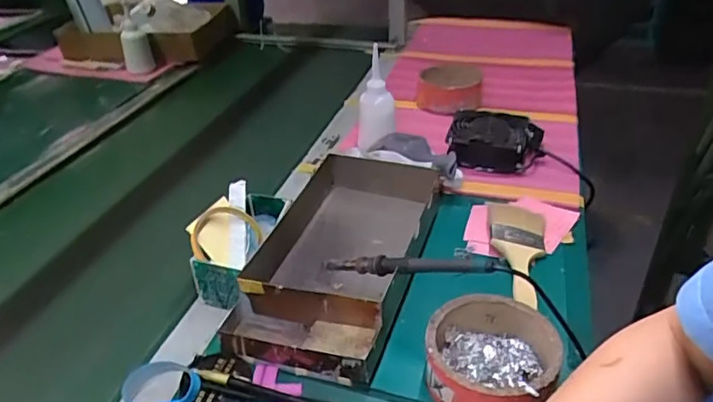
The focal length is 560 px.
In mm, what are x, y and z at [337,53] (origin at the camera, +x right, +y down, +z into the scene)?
(-49, -376, 1419)

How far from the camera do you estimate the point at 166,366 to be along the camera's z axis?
0.54 m

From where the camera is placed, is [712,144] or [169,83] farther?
[169,83]

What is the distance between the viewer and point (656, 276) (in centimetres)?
109.4

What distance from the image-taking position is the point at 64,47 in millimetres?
1270

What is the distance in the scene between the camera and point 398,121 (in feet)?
3.36

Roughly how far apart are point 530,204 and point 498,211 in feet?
0.18

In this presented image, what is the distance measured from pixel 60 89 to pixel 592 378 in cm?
129.3

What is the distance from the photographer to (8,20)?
142.2 cm

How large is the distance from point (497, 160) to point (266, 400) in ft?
1.69

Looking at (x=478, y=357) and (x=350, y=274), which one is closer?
(x=478, y=357)

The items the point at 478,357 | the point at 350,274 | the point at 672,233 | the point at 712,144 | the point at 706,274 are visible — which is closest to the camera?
the point at 706,274

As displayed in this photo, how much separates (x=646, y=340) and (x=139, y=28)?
3.944ft

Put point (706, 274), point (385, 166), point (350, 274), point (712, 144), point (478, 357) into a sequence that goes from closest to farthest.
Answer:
point (706, 274), point (478, 357), point (350, 274), point (385, 166), point (712, 144)

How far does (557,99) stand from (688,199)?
0.30 m

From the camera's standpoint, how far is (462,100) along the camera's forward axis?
106.3cm

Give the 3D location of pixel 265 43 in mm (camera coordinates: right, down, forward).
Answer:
(-230, -398, 1405)

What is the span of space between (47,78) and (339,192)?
2.820ft

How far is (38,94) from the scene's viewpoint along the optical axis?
1.28m

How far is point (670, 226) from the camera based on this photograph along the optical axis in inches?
40.81

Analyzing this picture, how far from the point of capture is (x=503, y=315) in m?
0.58

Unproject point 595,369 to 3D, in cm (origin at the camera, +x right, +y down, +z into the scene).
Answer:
(14.9, 10.5, 34.7)

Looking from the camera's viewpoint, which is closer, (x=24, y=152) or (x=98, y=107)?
(x=24, y=152)
